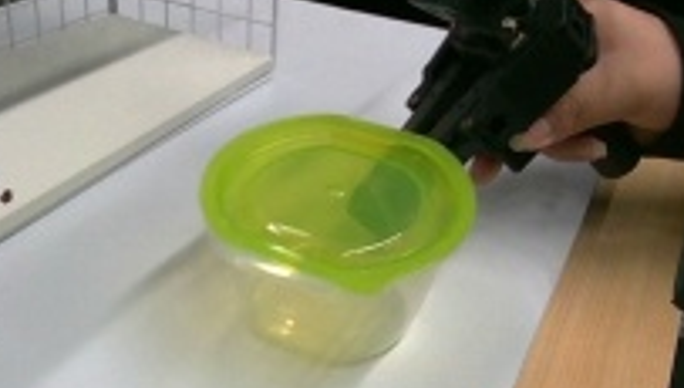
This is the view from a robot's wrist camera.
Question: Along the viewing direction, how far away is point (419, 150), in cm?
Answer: 31.8

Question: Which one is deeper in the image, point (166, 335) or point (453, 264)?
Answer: point (453, 264)

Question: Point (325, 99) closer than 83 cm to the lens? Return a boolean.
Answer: true

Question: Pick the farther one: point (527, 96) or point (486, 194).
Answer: point (486, 194)

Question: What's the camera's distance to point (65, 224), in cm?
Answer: 34.6

